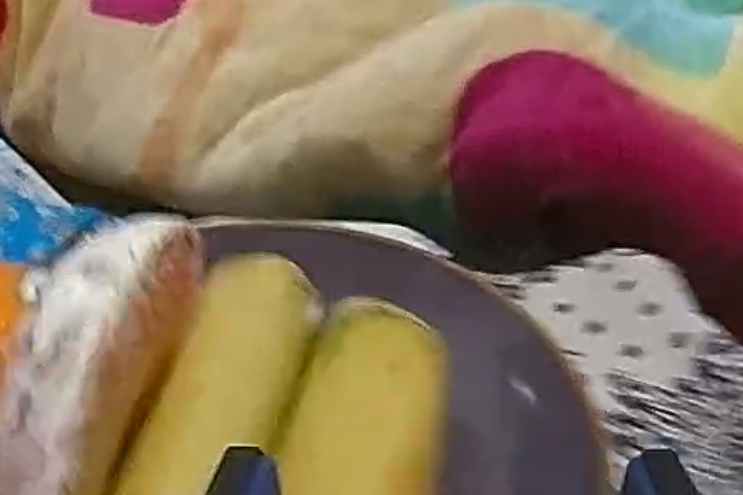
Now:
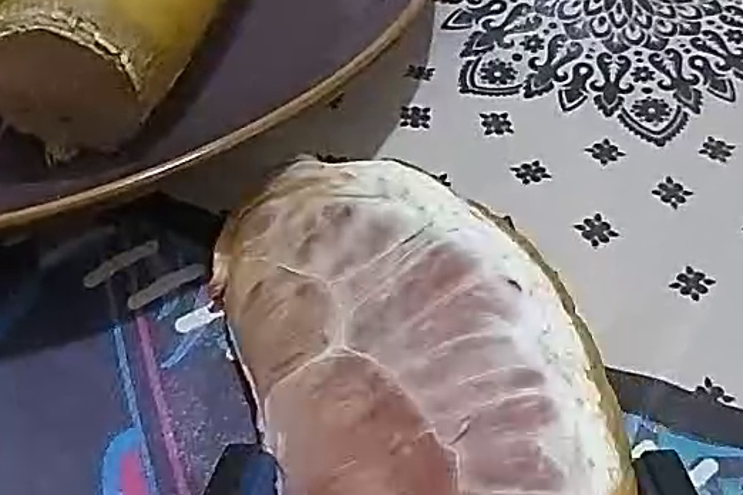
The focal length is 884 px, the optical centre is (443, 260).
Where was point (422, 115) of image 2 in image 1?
out of view
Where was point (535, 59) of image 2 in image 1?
out of view
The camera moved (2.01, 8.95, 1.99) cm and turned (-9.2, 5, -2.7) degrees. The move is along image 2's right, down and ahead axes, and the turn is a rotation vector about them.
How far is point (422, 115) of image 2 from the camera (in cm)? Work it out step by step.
In image 1: out of view, so can't triangulate
Depth ≈ 17.7 cm
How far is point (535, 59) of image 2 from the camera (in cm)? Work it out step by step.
In image 1: out of view, so can't triangulate
Depth ≈ 19.1 cm
